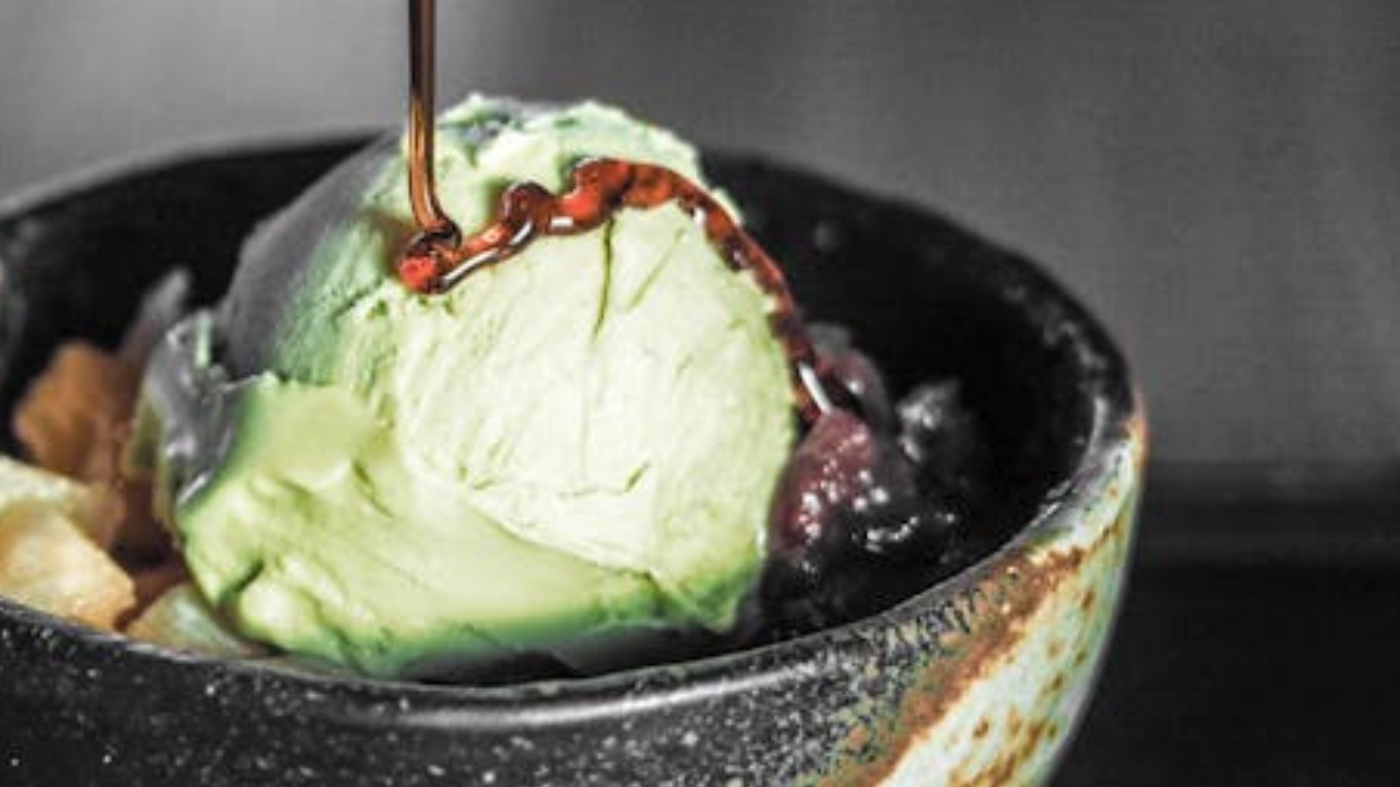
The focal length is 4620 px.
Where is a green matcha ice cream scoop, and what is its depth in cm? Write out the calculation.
Location: (475, 422)
Endpoints: (159, 460), (791, 385)
Size in the image = sqrt((791 - 159)^2 + (460 - 385)^2) = 636 px
Physical size: about 6.4 cm
Distance = focal length * physical size / size in the image = 4620 * 6.4 / 636 = 46.5 cm
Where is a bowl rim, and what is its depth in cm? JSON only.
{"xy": [472, 701], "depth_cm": 41.3}
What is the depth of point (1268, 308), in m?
0.615
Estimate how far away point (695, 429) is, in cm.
47.0
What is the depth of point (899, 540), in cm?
47.2
